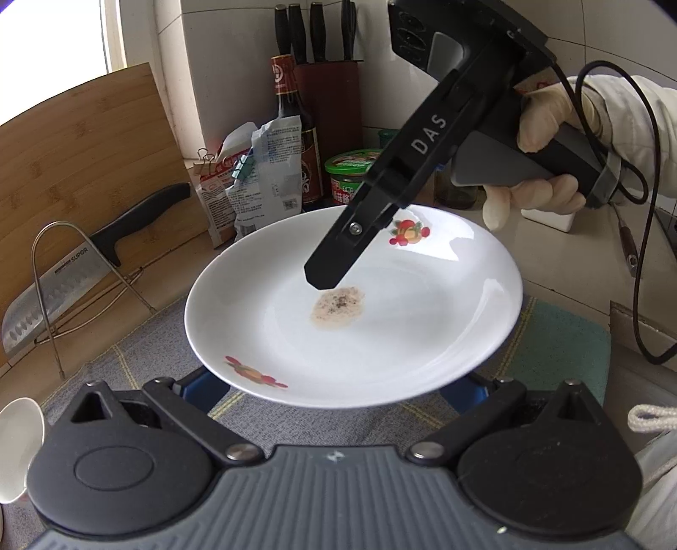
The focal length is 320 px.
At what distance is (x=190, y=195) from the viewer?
338 mm

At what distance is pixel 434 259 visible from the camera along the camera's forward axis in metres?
0.177

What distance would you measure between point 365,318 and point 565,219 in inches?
15.36

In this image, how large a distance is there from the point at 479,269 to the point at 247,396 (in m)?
0.190

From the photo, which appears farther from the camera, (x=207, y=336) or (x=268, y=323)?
(x=268, y=323)

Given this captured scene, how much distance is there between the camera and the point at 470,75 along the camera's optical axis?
97 millimetres

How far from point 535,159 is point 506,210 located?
0.115ft

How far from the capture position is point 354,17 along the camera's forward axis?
36.0 cm

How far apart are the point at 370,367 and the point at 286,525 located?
0.333 feet

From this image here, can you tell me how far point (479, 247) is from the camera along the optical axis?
6.21 inches

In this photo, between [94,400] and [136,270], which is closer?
[94,400]

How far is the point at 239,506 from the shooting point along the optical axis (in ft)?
0.138

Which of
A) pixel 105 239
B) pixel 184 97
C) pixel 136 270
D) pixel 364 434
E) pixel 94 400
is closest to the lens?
pixel 94 400

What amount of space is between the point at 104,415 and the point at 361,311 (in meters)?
0.129

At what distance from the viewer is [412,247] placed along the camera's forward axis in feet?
0.636

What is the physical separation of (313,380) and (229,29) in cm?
50.5

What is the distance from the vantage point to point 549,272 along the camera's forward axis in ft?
1.013

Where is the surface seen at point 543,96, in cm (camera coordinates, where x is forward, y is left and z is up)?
(11.8, -11.2, 10.0)

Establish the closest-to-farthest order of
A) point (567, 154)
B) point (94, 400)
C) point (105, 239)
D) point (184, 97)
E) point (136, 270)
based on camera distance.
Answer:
point (94, 400)
point (567, 154)
point (105, 239)
point (136, 270)
point (184, 97)

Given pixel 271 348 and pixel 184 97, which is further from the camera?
pixel 184 97

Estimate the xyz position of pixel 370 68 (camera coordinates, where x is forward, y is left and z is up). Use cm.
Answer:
(42.9, -5.8, 35.3)

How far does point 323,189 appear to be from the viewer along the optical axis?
1.542 feet

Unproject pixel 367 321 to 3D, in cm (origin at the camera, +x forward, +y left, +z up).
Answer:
(15.8, -1.7, -1.9)
